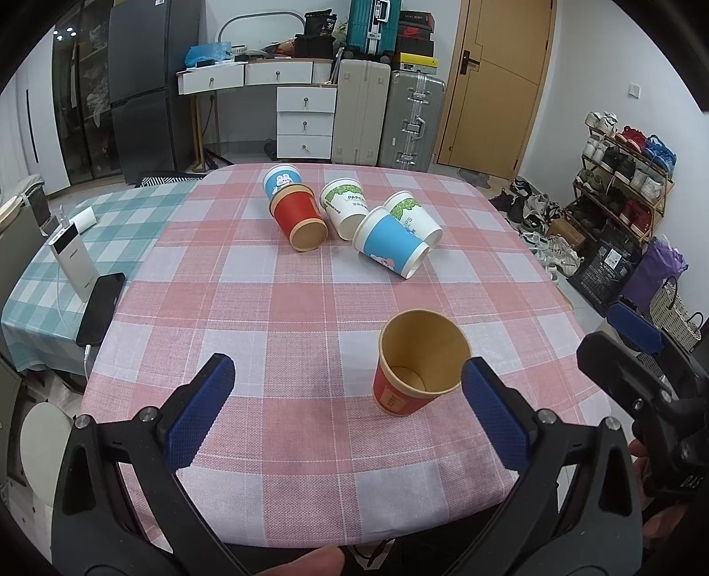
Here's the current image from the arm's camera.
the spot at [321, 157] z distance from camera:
63.5 inches
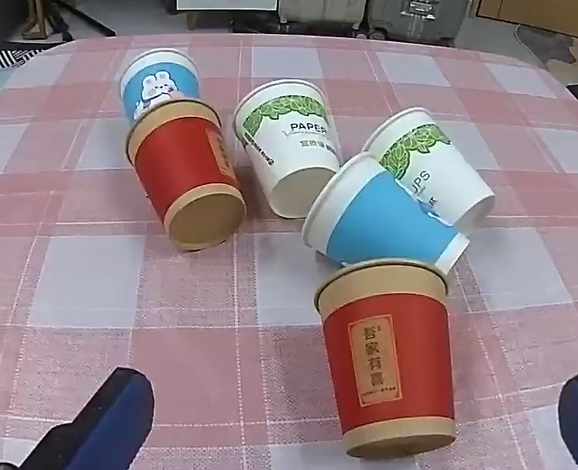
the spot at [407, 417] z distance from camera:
7.7 inches
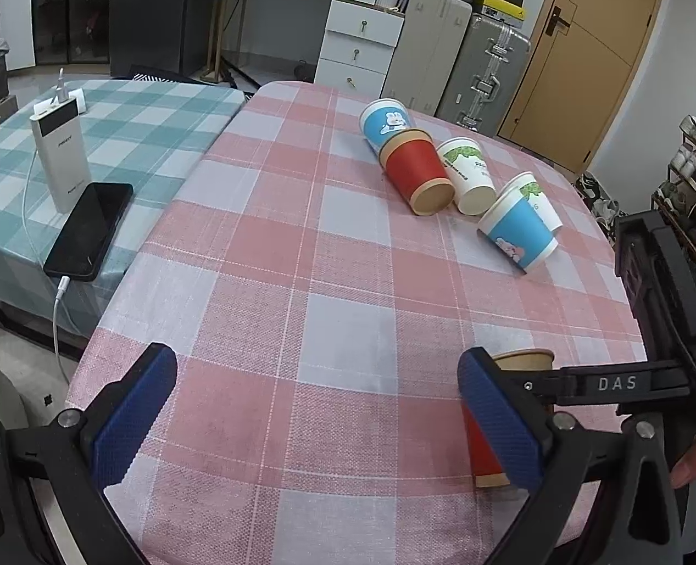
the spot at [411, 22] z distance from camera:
47.1 inches
